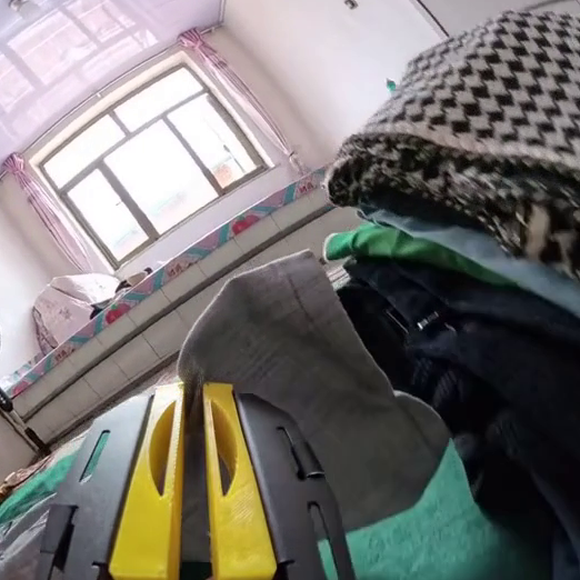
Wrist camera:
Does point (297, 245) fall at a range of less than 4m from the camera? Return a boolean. True
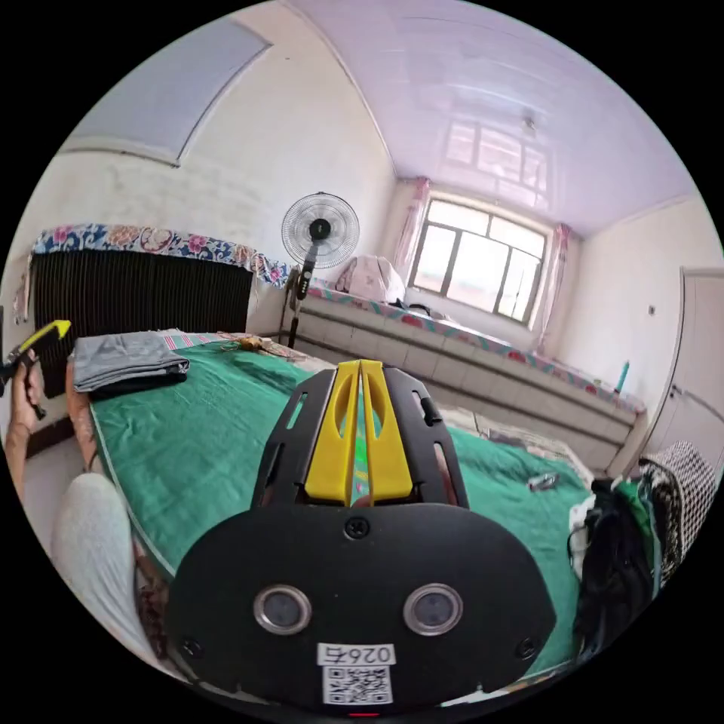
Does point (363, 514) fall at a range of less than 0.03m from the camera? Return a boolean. False
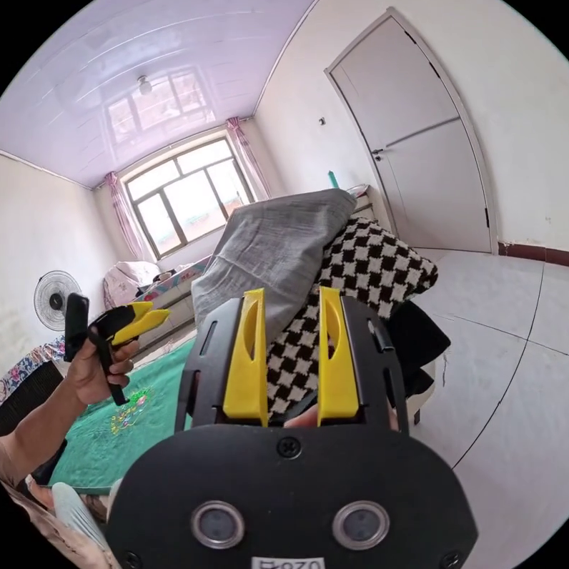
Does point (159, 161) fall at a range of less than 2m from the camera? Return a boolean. False
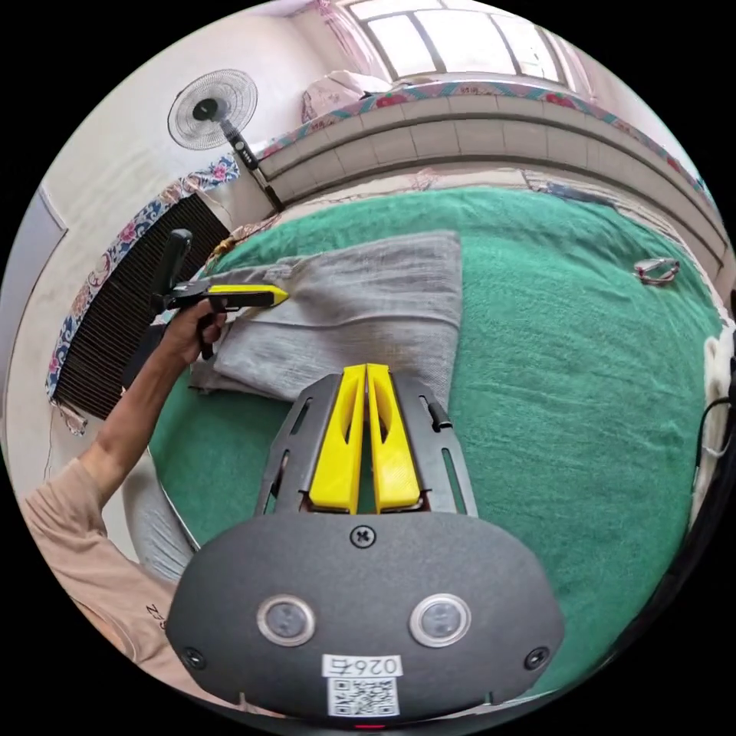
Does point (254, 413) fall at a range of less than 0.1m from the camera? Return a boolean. False
